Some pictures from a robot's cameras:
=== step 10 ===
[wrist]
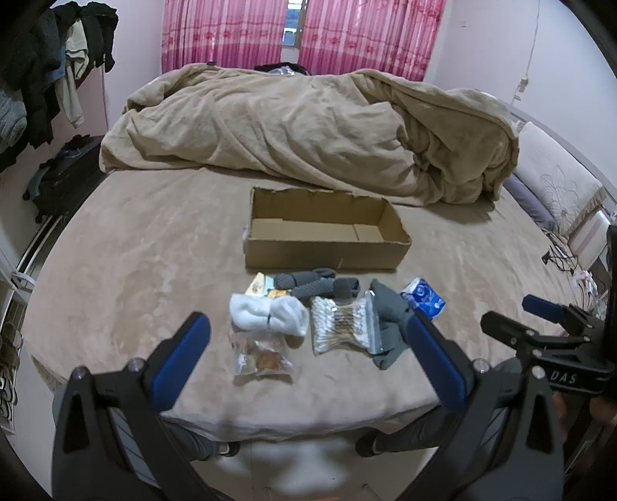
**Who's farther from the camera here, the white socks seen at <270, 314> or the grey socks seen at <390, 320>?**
The grey socks.

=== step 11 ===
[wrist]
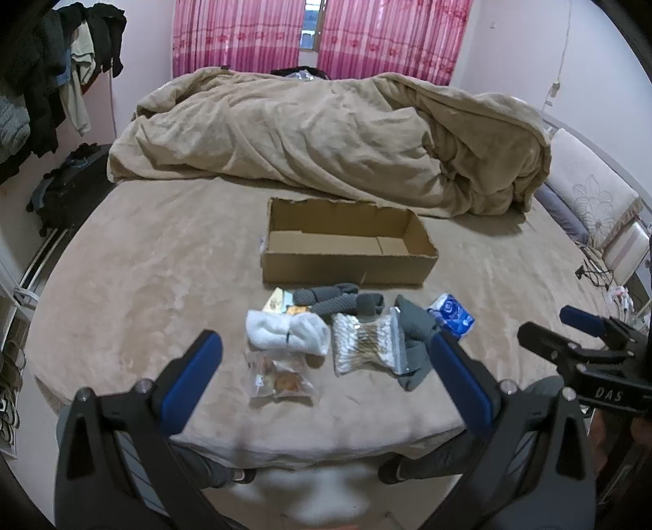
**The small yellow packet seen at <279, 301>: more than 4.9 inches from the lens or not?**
Yes.

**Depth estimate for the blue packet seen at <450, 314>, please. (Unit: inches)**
13.4 inches.

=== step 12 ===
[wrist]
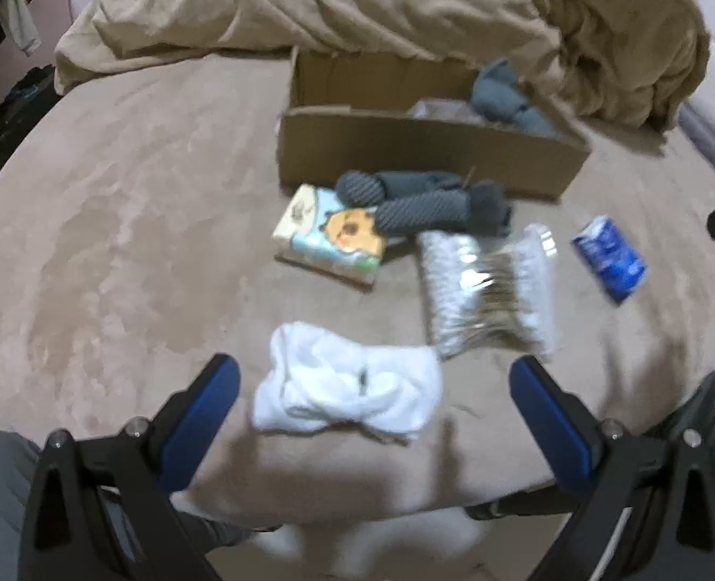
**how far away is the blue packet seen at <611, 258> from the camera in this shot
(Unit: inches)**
8.5 inches.

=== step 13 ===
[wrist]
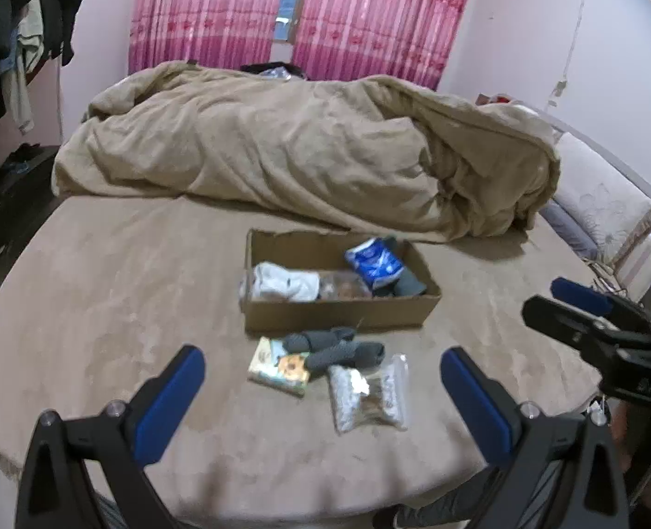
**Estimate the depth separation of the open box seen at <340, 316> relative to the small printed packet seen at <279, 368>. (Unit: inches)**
2.2 inches.

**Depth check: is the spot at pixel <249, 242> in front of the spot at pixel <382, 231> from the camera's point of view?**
Yes.

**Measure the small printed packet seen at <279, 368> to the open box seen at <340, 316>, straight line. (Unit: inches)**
3.9 inches.

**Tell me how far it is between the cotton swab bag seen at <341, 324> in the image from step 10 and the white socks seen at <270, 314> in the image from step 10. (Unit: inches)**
3.5 inches.

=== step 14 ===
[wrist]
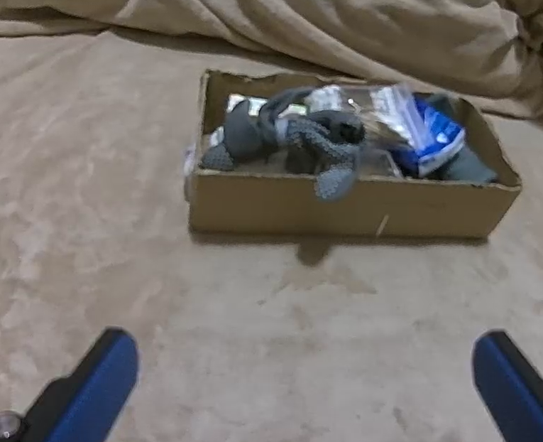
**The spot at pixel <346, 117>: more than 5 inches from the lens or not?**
Yes.

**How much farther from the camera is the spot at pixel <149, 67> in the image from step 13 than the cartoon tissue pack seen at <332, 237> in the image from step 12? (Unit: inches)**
62.8 inches.

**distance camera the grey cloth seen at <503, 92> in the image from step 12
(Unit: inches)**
9.5 inches.

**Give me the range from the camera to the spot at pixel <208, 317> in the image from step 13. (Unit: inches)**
13.0 inches.

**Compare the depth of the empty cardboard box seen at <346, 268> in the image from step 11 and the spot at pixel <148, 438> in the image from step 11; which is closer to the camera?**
The spot at pixel <148, 438> in the image from step 11.

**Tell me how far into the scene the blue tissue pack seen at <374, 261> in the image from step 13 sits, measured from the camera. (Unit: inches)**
15.3 inches.

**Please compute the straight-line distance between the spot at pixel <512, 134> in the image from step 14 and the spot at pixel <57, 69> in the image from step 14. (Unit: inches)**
21.9 inches.

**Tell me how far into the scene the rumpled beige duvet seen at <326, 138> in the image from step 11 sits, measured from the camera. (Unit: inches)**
18.7 inches.

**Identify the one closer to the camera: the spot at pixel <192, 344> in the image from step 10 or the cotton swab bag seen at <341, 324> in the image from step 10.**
The spot at pixel <192, 344> in the image from step 10.

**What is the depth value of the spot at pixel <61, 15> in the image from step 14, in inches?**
19.1 inches.

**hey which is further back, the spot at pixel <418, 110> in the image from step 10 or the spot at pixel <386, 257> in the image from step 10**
The spot at pixel <418, 110> in the image from step 10.

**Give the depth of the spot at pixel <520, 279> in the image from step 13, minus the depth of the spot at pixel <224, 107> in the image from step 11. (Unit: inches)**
5.7 inches.

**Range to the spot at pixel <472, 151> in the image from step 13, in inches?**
19.0 inches.

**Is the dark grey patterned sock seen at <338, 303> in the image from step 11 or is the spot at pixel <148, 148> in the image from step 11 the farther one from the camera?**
The spot at pixel <148, 148> in the image from step 11.

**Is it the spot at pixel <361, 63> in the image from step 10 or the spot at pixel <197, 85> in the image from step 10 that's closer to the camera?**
The spot at pixel <197, 85> in the image from step 10.

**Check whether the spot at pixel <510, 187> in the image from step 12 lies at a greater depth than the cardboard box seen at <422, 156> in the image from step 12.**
Yes.

